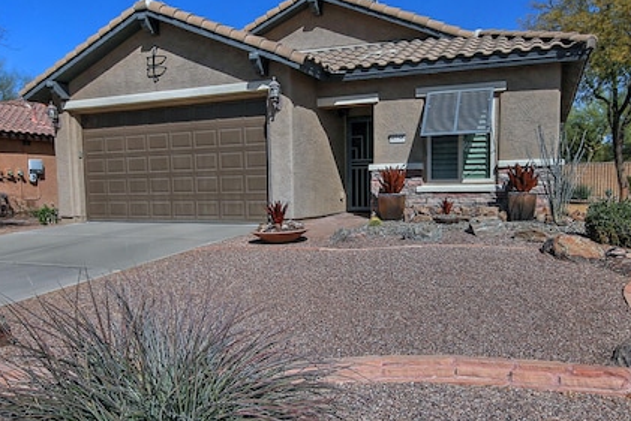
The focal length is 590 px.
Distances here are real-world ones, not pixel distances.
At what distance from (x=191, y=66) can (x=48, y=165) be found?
12.2 metres

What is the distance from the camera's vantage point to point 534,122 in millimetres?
12762

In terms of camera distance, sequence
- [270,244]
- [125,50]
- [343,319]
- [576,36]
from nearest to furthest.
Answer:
[343,319]
[270,244]
[576,36]
[125,50]

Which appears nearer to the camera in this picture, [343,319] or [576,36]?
[343,319]

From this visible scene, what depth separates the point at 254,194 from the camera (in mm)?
13849

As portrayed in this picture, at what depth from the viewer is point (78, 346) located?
3500mm

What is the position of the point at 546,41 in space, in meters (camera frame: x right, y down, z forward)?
(5.01, -3.67, 12.89)

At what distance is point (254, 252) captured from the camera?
9.67 meters

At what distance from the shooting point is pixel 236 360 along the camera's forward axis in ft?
11.8

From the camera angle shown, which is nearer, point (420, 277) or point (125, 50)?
point (420, 277)

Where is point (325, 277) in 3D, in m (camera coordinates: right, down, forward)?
(0.14, 0.87, 7.57)

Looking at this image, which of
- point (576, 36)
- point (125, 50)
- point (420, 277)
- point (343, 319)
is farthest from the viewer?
point (125, 50)

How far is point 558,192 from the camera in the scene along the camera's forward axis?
11.7 metres

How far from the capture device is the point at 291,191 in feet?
43.5

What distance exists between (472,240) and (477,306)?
396 cm

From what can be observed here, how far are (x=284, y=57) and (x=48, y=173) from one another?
14.9 metres

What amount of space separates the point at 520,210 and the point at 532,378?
8283 mm

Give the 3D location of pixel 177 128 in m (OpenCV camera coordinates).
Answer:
(-3.42, -2.04, 14.70)

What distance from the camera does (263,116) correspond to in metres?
13.7

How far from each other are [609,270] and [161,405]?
6231 mm

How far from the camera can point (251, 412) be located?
3171 mm

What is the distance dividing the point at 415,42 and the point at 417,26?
48cm
